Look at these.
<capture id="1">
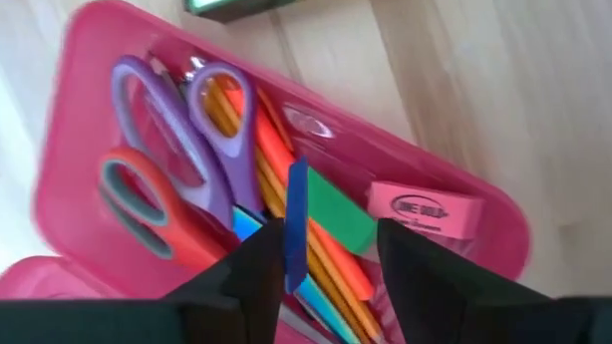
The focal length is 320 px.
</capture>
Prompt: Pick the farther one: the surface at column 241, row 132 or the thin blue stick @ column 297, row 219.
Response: surface at column 241, row 132

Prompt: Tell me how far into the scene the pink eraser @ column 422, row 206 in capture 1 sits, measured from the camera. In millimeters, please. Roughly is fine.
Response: 149

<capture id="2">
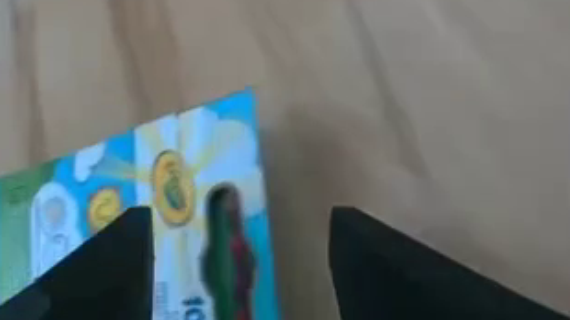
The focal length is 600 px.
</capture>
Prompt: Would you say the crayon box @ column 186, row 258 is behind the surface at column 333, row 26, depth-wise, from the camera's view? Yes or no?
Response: No

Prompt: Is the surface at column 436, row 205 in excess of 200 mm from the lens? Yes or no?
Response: No

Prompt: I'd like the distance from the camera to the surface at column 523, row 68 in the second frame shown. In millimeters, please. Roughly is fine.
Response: 124

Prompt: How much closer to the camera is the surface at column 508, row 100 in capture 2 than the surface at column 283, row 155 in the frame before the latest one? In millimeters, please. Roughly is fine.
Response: 35

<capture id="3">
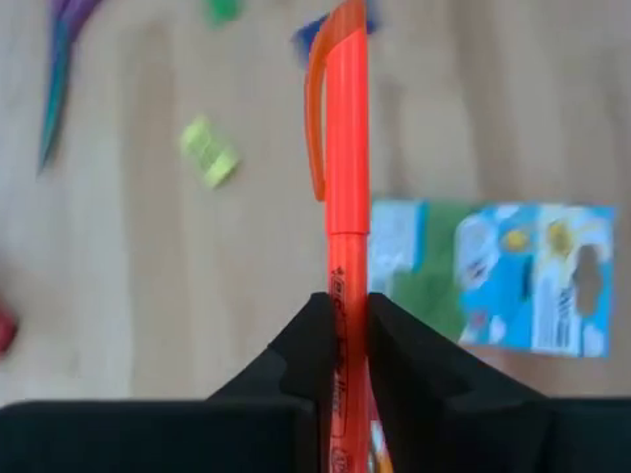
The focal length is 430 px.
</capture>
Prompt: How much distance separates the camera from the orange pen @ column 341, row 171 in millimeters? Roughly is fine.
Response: 95

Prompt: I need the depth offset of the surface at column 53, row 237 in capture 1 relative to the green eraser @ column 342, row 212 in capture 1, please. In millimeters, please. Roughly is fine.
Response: 26

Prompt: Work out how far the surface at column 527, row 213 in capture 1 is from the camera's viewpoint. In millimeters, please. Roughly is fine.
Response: 147

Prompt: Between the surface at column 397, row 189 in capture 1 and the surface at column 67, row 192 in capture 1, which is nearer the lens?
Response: surface at column 397, row 189 in capture 1

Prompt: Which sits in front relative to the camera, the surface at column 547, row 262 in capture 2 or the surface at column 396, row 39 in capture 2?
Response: surface at column 547, row 262 in capture 2

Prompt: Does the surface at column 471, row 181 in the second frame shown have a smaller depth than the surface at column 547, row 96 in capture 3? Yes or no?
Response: Yes

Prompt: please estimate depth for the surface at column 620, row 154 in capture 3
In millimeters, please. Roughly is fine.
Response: 219

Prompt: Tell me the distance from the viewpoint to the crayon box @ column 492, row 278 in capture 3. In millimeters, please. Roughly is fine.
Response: 204

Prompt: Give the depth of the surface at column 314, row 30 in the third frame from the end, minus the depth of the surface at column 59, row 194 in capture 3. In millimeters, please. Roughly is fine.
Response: -160

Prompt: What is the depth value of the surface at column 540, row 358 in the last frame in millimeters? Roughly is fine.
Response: 221

